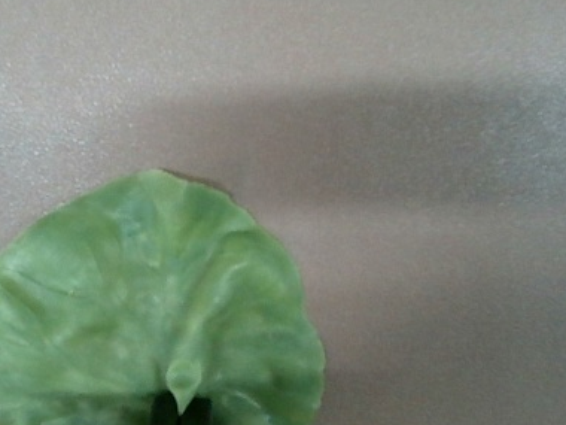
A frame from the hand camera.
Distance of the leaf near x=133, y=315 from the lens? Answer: 147 millimetres
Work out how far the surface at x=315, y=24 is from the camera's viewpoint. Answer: 150 millimetres
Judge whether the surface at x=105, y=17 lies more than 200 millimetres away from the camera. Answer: No
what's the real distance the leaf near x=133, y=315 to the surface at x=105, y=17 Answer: 78 millimetres
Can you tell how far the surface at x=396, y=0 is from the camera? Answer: 151 millimetres
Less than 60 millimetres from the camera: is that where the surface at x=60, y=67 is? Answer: No
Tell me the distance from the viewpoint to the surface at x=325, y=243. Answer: 157 millimetres
